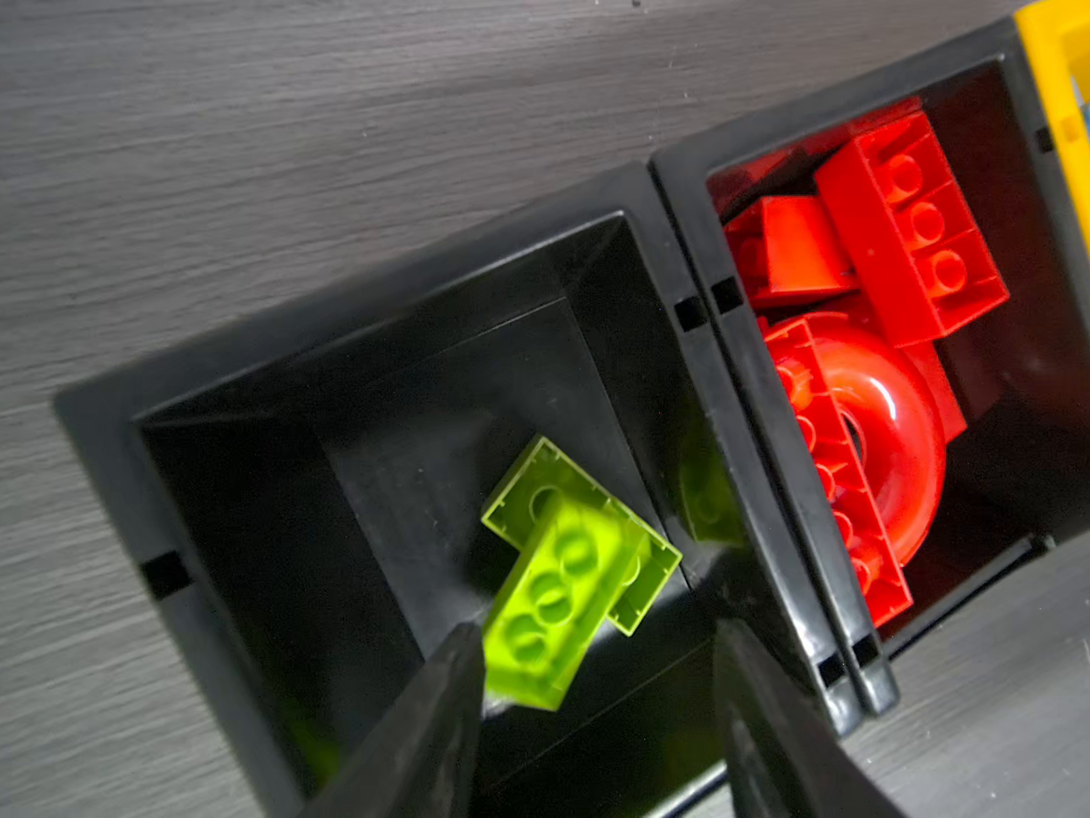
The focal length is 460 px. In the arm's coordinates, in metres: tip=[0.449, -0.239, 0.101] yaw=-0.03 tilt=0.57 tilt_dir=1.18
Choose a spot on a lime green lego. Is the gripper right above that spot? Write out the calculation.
Lime green lego: at (555, 602)
Spot straight below the gripper: (560, 589)
Offset right in the picture ≈ -0.002 m
Offset up in the picture ≈ -0.003 m
Picture right, in the arm's axes = (cos(yaw), sin(yaw)) = (cos(-0.03), sin(-0.03)) = (1.000, -0.030)
Picture up, in the arm's axes = (-sin(yaw), cos(yaw)) = (0.030, 1.000)
Move = offset right × picture right + offset up × picture up = -0.002 × (1.000, -0.030) + (-0.003) × (0.030, 1.000) = (-0.002, -0.003) m
Target = tip + move = (0.449, -0.239) + (-0.002, -0.003) = (0.447, -0.242) m
Distance to move = √((-0.002)² + (-0.003)²) = 0.004 m
Lined up (within 0.02 m)? 0.004 < 0.02, so yes
